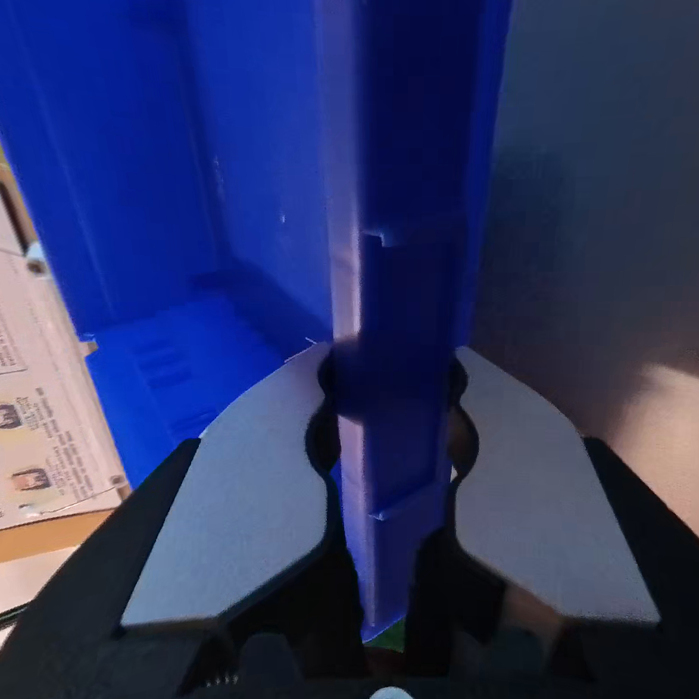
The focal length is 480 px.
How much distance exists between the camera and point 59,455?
44.4cm

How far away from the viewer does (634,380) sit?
11.6 centimetres

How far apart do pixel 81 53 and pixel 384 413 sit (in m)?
0.286

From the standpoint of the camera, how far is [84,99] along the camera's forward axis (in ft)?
0.978

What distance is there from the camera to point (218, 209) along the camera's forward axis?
33.2cm

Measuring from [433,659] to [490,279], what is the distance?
123 millimetres

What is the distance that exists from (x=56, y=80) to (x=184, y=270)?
0.398ft

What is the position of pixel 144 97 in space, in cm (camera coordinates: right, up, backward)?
(-11.7, 14.5, -31.0)

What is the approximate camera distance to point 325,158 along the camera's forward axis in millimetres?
93

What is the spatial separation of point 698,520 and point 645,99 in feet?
0.322

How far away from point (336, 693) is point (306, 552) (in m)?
0.022

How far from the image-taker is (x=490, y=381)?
0.349ft

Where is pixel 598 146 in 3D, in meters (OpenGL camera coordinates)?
(0.061, 0.048, -0.115)

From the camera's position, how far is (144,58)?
30.1cm

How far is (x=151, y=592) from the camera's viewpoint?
6.6 cm

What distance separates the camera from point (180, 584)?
67 mm

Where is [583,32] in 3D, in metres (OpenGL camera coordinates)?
(0.056, 0.073, -0.114)
